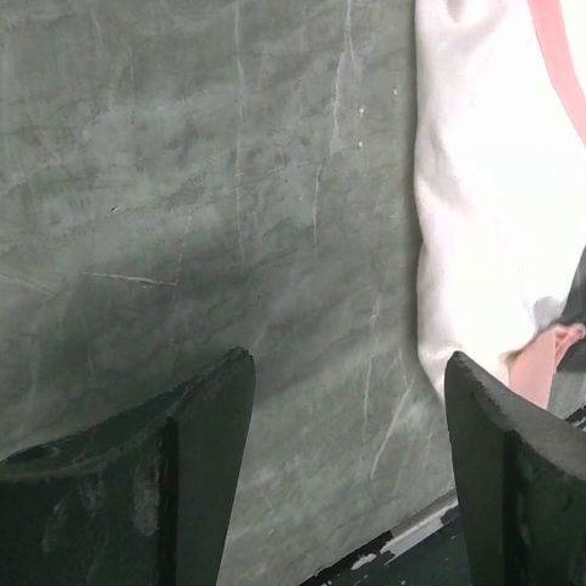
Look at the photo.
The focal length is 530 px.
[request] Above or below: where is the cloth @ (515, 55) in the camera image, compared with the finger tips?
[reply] above
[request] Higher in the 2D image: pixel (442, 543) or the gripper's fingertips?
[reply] the gripper's fingertips
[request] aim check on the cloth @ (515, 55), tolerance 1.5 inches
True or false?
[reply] false
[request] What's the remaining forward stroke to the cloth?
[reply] about 3.1 inches
